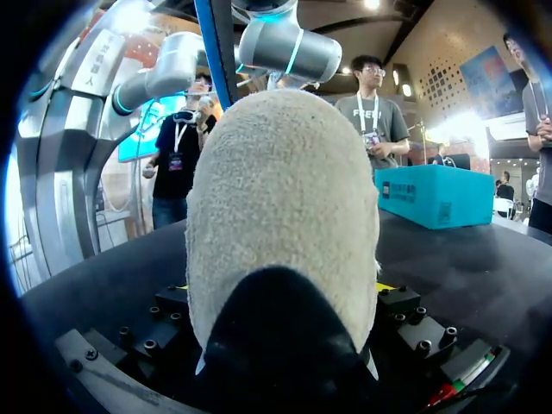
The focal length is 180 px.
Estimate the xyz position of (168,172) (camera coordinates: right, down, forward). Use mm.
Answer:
(-729, -244, 913)

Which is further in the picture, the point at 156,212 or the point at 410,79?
the point at 410,79

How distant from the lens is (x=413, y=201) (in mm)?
375

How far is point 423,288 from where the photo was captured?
5.14 inches

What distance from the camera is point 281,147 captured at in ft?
0.17

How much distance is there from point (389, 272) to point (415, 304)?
0.13m

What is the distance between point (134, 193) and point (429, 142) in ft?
24.56

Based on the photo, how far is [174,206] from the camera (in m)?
0.97

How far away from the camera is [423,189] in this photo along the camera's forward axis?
1.077ft

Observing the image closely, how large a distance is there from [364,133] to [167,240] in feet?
3.58

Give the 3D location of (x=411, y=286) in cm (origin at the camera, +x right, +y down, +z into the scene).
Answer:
(12.3, 7.4, 13.9)

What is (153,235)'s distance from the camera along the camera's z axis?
0.32m

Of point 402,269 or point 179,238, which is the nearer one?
point 402,269

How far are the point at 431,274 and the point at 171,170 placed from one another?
1.21 meters

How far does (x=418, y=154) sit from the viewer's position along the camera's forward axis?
4.81 m

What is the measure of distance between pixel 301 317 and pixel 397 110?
1.26 m

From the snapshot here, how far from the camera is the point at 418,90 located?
3.93 m

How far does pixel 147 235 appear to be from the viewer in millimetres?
322

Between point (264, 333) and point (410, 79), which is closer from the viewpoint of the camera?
point (264, 333)

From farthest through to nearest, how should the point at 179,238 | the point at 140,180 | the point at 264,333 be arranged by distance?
the point at 140,180 → the point at 179,238 → the point at 264,333

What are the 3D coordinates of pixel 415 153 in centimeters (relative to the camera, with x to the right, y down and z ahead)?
(431.3, -200.9, 484.1)

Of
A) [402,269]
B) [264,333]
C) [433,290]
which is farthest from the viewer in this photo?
[402,269]

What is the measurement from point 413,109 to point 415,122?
0.48 metres
